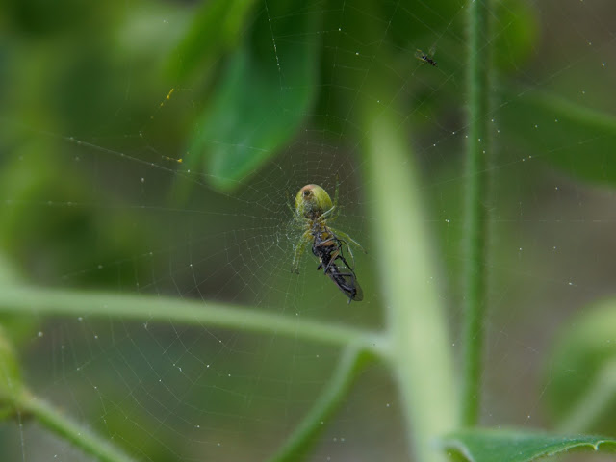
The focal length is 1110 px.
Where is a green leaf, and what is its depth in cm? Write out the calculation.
Location: (259, 100)
Edges: (211, 181), (309, 13)
Apparent size = sqrt((309 - 211)**2 + (181 - 13)**2) = 194 px
Real size ~ 2.5 cm
Distance from the camera = focal length * real size / apparent size = 1110 * 2.5 / 194 = 14.3 cm
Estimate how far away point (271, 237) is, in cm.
19.0
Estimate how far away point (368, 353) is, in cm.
13.6
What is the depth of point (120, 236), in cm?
17.8
